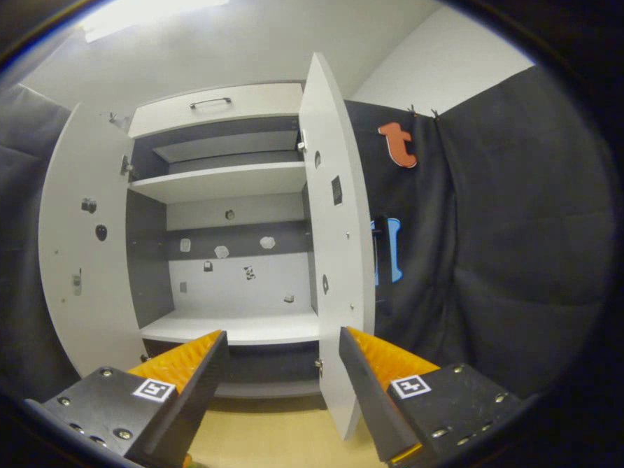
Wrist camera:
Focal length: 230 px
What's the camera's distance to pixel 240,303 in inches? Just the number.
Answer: 30.0
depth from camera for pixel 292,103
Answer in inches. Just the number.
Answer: 20.6
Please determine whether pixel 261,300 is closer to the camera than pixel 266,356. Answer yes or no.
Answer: no
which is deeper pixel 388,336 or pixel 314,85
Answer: pixel 388,336
